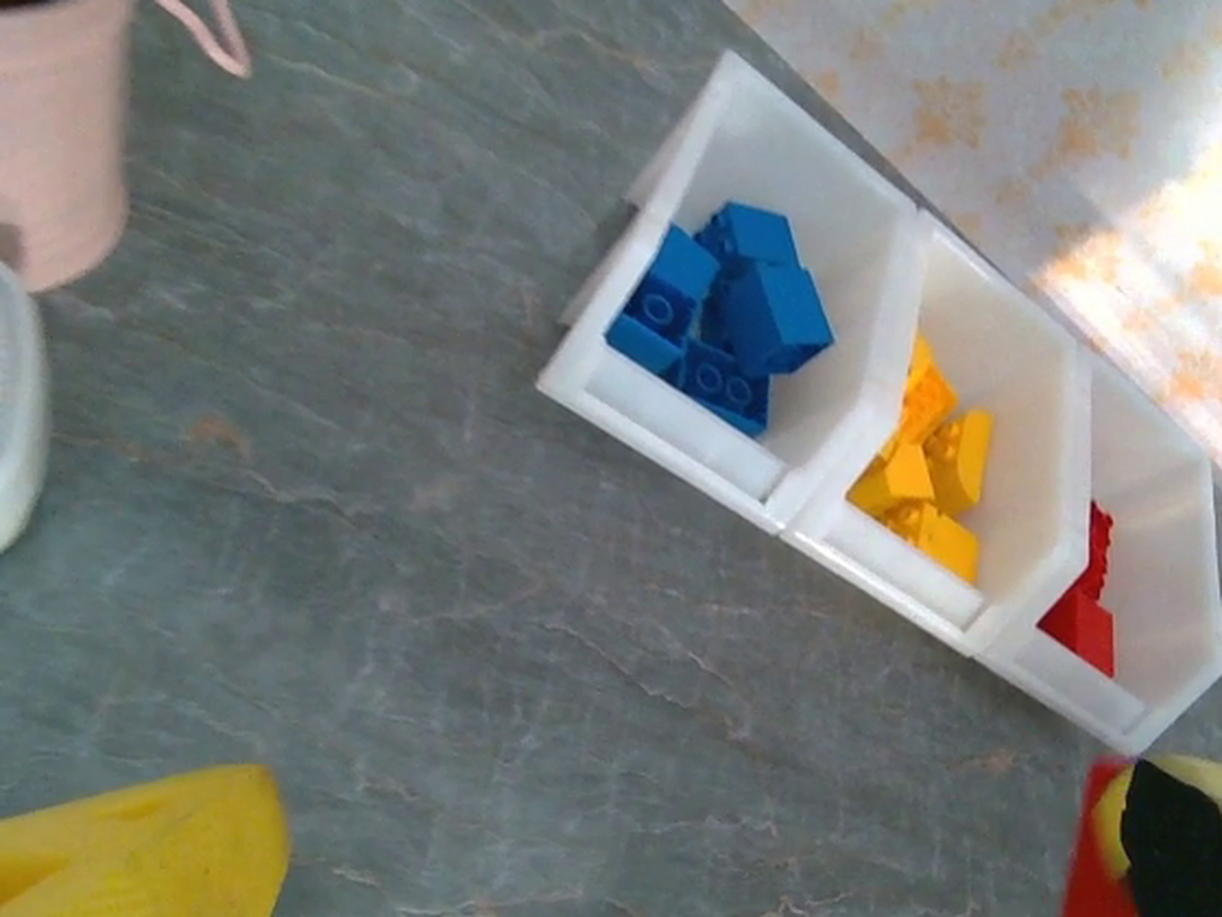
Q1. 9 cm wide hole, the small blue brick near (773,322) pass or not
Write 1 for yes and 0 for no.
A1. 1

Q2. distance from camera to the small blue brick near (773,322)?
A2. 37.0 cm

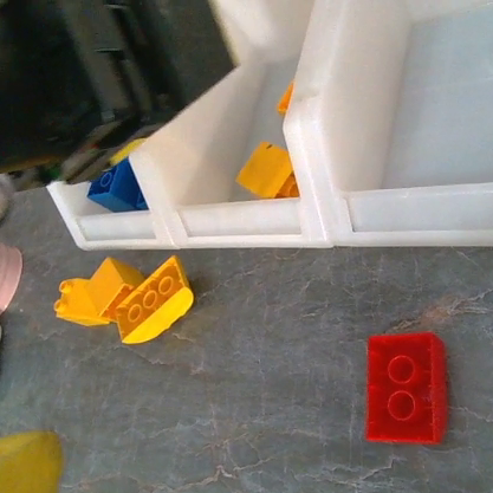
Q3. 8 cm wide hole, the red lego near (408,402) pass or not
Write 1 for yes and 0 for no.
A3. 1

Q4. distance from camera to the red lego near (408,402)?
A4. 20.6 cm

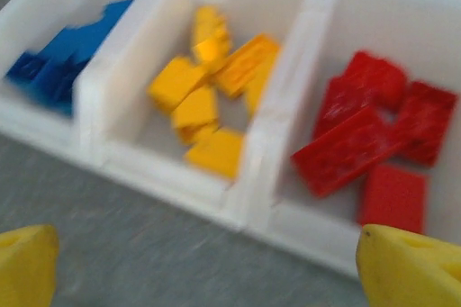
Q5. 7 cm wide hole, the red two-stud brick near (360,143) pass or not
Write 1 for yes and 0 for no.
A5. 1

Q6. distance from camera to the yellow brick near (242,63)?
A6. 30.2 cm

